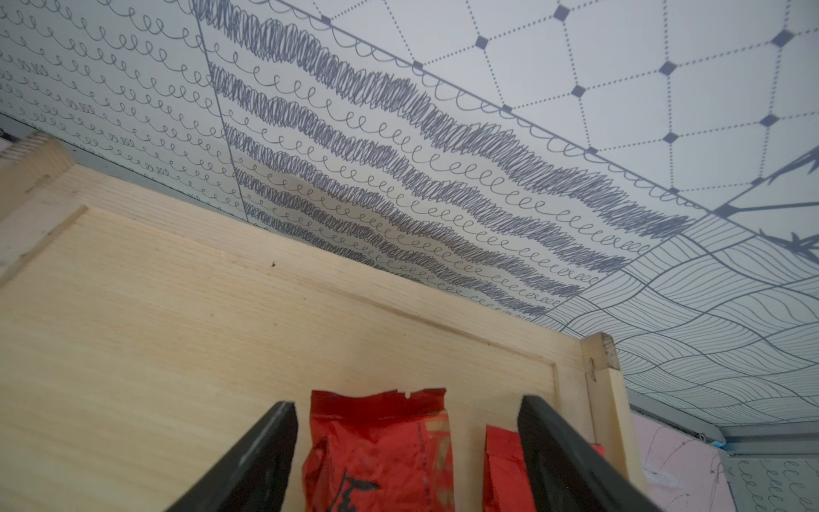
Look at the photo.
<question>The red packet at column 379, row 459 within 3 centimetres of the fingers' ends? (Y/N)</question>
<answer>Y</answer>
